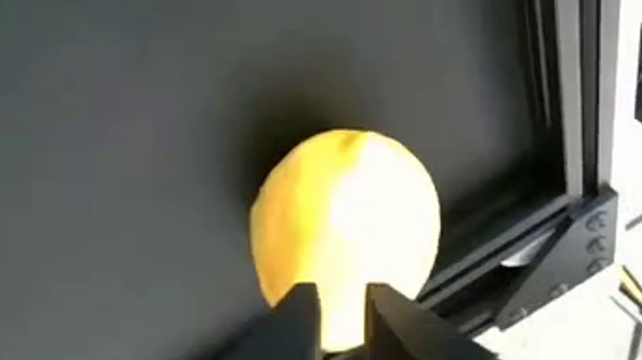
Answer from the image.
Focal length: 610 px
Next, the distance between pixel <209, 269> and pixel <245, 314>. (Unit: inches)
1.3 in
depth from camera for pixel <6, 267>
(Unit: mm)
That's 159 mm.
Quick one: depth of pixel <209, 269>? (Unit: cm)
It's 19.4 cm away.
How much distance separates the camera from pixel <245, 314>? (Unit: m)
I'd say 0.219 m.
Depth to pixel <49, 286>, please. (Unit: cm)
Maybe 16.9 cm.
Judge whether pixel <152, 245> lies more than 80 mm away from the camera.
Yes
